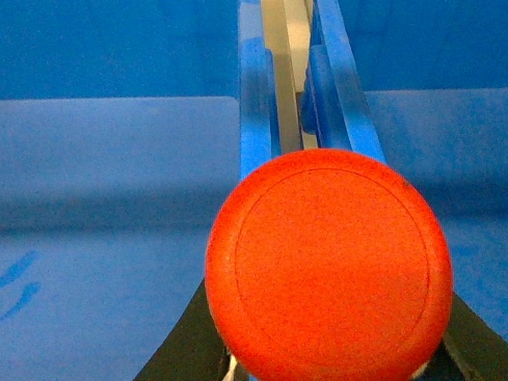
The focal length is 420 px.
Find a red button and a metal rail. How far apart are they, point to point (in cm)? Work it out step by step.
Red button: pixel (328, 266), depth ≈ 6.2 cm
Metal rail: pixel (274, 38), depth ≈ 48.9 cm
Gap in the image plane ≈ 14.1 cm
Depth gap = 48.9 − 6.2 = 42.7 cm
Distance = √(gap in the image plane² + depth gap²) = √(14.1² + 42.7²) = 45.0 cm
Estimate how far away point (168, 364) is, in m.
0.061
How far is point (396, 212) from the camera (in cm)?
6.5
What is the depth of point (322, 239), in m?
0.063
